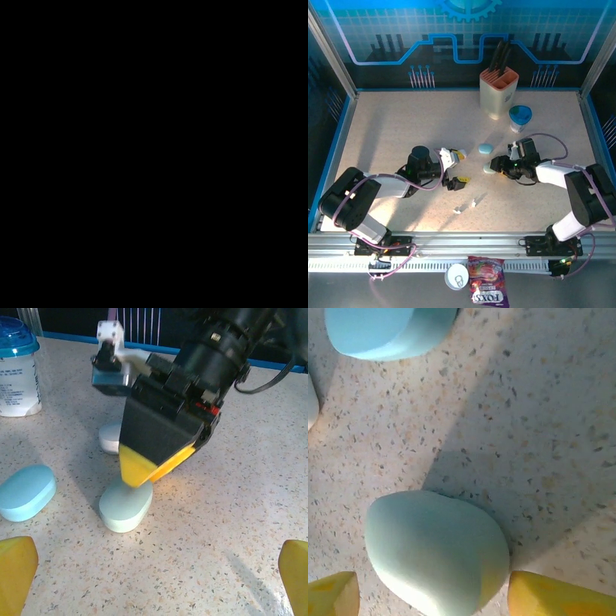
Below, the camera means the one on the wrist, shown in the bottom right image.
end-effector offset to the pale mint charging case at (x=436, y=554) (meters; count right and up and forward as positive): (0.001, 0.008, 0.006)
